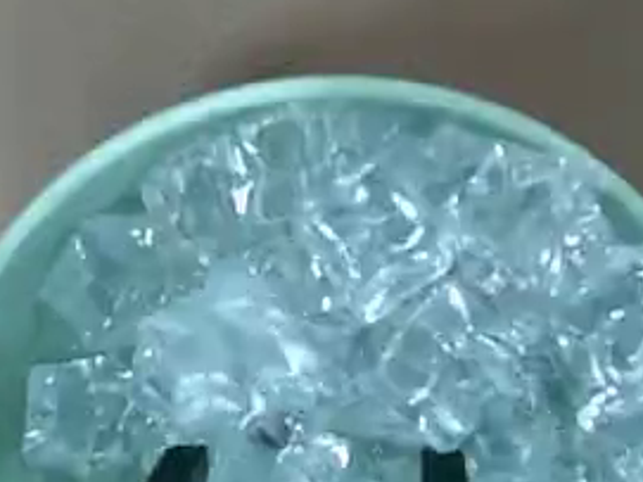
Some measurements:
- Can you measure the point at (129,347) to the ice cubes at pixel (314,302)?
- 3.5 centimetres.
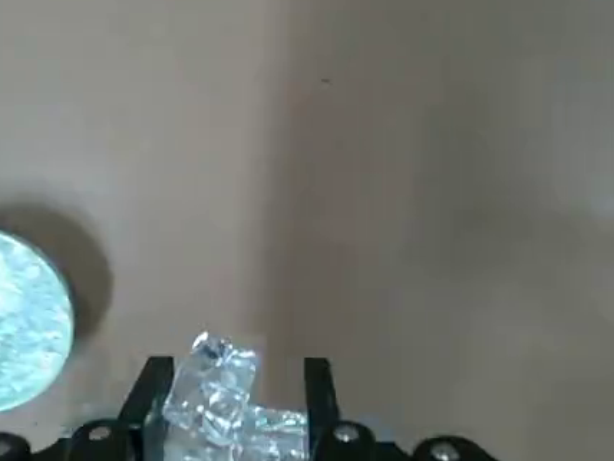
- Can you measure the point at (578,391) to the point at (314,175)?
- 30.1 centimetres.
